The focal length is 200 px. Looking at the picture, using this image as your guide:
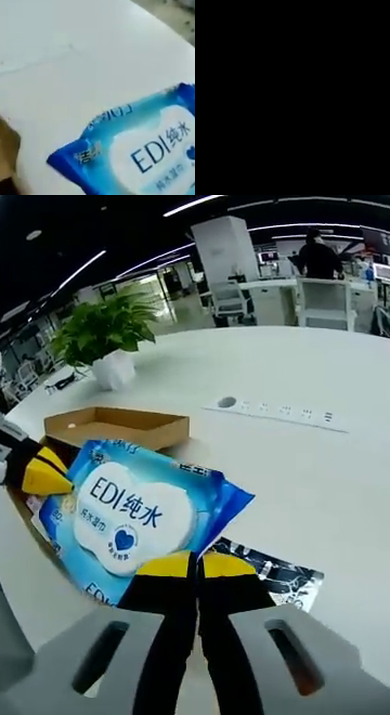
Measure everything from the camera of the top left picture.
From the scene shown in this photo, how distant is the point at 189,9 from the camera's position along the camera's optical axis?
3.860m

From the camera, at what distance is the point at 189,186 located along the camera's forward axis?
0.451 ft

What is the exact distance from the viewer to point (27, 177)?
0.246 metres

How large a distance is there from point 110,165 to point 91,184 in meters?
0.020

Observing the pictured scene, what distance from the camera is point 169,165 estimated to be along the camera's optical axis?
14.1 cm

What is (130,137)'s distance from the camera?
0.472 feet

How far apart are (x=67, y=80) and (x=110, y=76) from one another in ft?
0.321

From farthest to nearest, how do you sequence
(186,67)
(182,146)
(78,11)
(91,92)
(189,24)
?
1. (189,24)
2. (78,11)
3. (186,67)
4. (91,92)
5. (182,146)

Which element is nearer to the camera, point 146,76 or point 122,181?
point 122,181

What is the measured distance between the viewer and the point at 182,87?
0.195 m

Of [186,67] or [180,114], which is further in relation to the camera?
[186,67]

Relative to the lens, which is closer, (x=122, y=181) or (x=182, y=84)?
(x=122, y=181)

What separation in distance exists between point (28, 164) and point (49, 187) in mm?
46

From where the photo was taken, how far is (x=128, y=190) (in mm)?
118

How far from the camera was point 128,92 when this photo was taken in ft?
1.335

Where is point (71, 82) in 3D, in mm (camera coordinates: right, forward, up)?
(-52, 387, 30)

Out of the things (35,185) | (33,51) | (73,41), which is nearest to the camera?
(35,185)

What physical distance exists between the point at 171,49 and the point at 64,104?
43.0cm

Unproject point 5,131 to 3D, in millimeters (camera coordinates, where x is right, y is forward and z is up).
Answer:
(-97, 189, -35)

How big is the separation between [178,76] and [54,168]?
1.535 ft

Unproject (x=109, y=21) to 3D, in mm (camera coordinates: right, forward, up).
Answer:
(39, 618, 255)

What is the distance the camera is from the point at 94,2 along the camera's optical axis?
71.4 cm

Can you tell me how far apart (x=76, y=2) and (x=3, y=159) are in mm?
651
